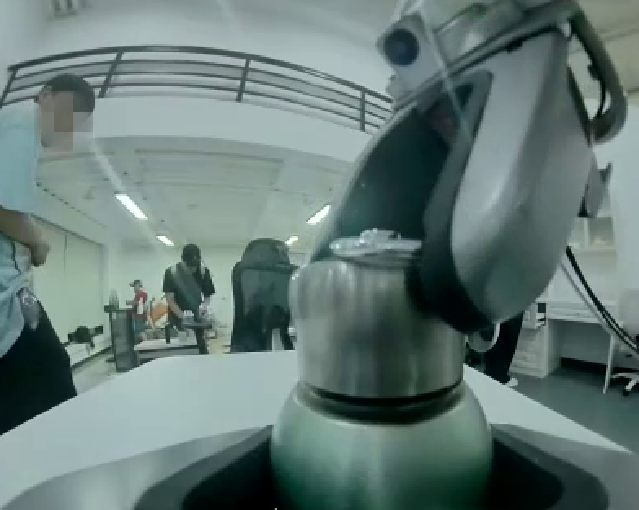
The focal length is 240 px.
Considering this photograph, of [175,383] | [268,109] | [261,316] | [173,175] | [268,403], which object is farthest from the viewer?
[173,175]

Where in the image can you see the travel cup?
(383,460)

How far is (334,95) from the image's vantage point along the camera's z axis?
3167 mm

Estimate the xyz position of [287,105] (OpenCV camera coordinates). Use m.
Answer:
(-0.434, -1.832, 2.951)

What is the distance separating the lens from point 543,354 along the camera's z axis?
6.752ft

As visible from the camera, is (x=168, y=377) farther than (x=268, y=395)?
Yes

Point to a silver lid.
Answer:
[361,307]

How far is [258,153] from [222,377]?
9.389 feet

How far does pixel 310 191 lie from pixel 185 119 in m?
2.181

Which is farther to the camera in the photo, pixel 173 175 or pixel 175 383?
pixel 173 175

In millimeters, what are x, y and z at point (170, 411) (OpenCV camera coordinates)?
(-197, 180, 254)

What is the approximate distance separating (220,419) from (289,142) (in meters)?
2.862

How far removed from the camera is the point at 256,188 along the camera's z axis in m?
3.942

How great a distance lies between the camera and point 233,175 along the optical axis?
11.616 feet

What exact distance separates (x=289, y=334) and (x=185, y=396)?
1.231 meters

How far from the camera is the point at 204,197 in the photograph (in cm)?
412.6

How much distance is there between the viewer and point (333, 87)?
3171mm

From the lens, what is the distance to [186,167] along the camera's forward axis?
3250 mm

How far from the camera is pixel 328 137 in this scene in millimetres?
2880
